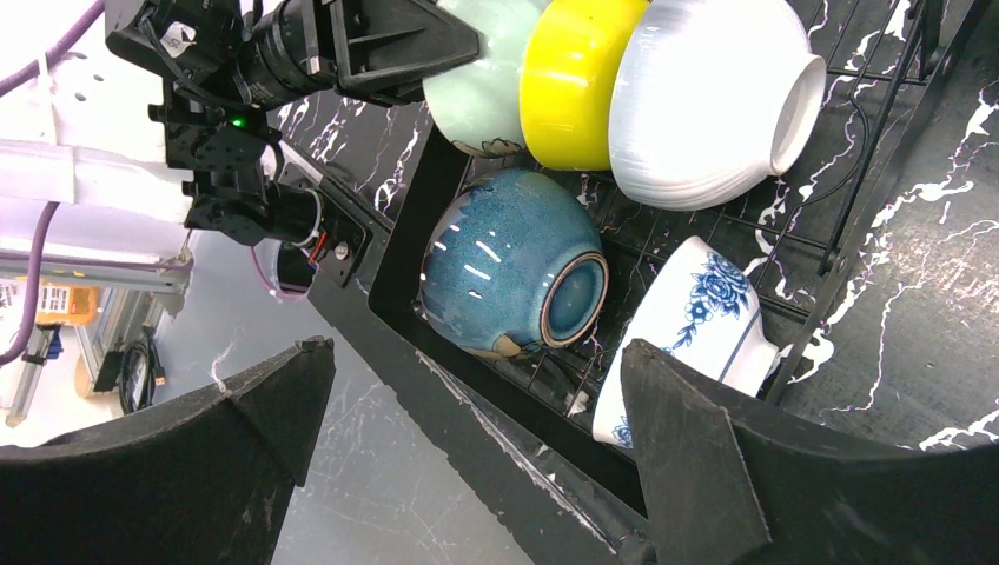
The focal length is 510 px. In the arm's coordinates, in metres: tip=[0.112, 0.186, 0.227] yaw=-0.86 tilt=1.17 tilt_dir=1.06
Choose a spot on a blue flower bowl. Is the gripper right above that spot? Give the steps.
Blue flower bowl: at (695, 341)
Spot straight below the gripper: (700, 361)
Gap right in the picture ≈ 0.031 m
Gap up in the picture ≈ 0.005 m
Picture right, in the arm's axes = (cos(yaw), sin(yaw)) = (cos(-0.86), sin(-0.86)) = (0.652, -0.758)
Picture up, in the arm's axes = (-sin(yaw), cos(yaw)) = (0.758, 0.652)
Move = gap right * picture right + gap up * picture up = 0.031 * (0.652, -0.758) + 0.005 * (0.758, 0.652) = (0.024, -0.020) m
Target = tip + move = (0.112, 0.186) + (0.024, -0.020) = (0.136, 0.166) m
Distance to move = sqrt(0.024^2 + (-0.020)^2) = 0.031 m
Lined up (within 0.02 m)? 0.031 >= 0.02, so no
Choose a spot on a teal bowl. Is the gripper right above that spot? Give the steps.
Teal bowl: at (508, 277)
Spot straight below the gripper: (700, 361)
Gap right in the picture ≈ -0.061 m
Gap up in the picture ≈ 0.044 m
Picture right, in the arm's axes = (cos(yaw), sin(yaw)) = (cos(-0.86), sin(-0.86)) = (0.652, -0.758)
Picture up, in the arm's axes = (-sin(yaw), cos(yaw)) = (0.758, 0.652)
Move = gap right * picture right + gap up * picture up = -0.061 * (0.652, -0.758) + 0.044 * (0.758, 0.652) = (-0.006, 0.075) m
Target = tip + move = (0.112, 0.186) + (-0.006, 0.075) = (0.106, 0.261) m
Distance to move = sqrt((-0.006)^2 + 0.075^2) = 0.075 m
Lined up (within 0.02 m)? 0.075 >= 0.02, so no
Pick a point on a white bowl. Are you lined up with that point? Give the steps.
White bowl: at (707, 100)
Spot straight below the gripper: (700, 361)
Gap right in the picture ≈ 0.045 m
Gap up in the picture ≈ 0.108 m
Picture right, in the arm's axes = (cos(yaw), sin(yaw)) = (cos(-0.86), sin(-0.86)) = (0.652, -0.758)
Picture up, in the arm's axes = (-sin(yaw), cos(yaw)) = (0.758, 0.652)
Move = gap right * picture right + gap up * picture up = 0.045 * (0.652, -0.758) + 0.108 * (0.758, 0.652) = (0.111, 0.036) m
Target = tip + move = (0.112, 0.186) + (0.111, 0.036) = (0.223, 0.222) m
Distance to move = sqrt(0.111^2 + 0.036^2) = 0.117 m
Lined up (within 0.02 m)? 0.117 >= 0.02, so no
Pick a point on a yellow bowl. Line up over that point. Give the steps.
Yellow bowl: at (577, 77)
Spot straight below the gripper: (700, 361)
Gap right in the picture ≈ -0.019 m
Gap up in the picture ≈ 0.145 m
Picture right, in the arm's axes = (cos(yaw), sin(yaw)) = (cos(-0.86), sin(-0.86)) = (0.652, -0.758)
Picture up, in the arm's axes = (-sin(yaw), cos(yaw)) = (0.758, 0.652)
Move = gap right * picture right + gap up * picture up = -0.019 * (0.652, -0.758) + 0.145 * (0.758, 0.652) = (0.098, 0.109) m
Target = tip + move = (0.112, 0.186) + (0.098, 0.109) = (0.210, 0.295) m
Distance to move = sqrt(0.098^2 + 0.109^2) = 0.147 m
Lined up before the move (within 0.02 m)? 0.147 >= 0.02, so no
